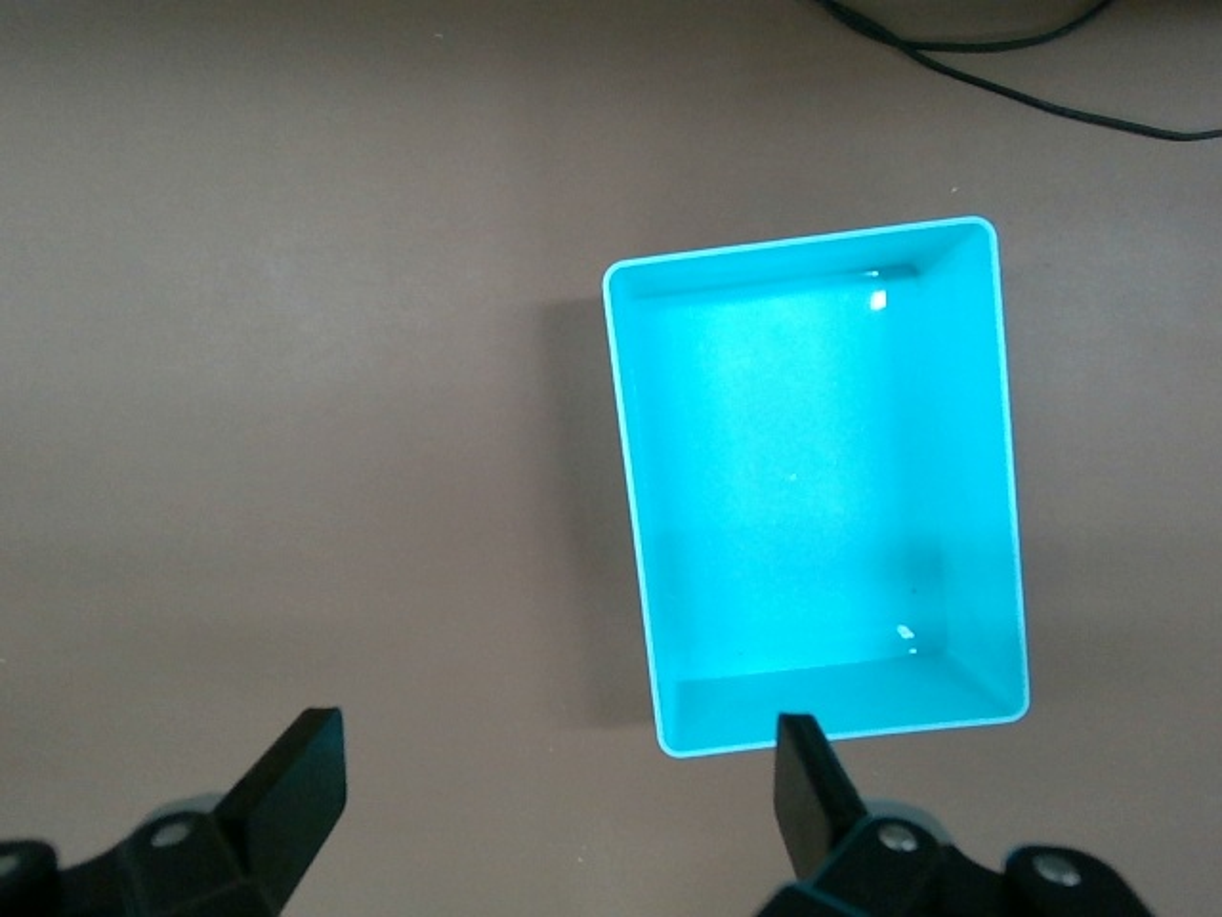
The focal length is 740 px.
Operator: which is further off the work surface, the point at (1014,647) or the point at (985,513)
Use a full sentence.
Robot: The one that's higher is the point at (1014,647).
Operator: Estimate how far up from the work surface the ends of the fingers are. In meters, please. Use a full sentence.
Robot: To bring its tips level with the work surface, the hand must descend 0.405 meters.
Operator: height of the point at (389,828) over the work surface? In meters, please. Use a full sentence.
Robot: Relative to the work surface, the height of the point at (389,828) is 0.000 meters.
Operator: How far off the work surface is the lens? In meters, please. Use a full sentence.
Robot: The camera is 0.562 meters above the work surface.
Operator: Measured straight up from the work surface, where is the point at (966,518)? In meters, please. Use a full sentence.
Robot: The point at (966,518) is 0.048 meters above the work surface.
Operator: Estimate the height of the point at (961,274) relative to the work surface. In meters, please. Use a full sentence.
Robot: Measured up from the work surface, the point at (961,274) is at 0.067 meters.
